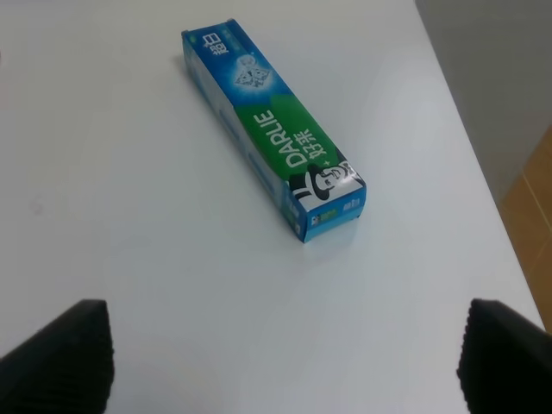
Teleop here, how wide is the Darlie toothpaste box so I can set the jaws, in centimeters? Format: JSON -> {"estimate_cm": 6.7}
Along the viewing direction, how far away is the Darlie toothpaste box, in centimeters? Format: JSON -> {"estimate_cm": 40.5}
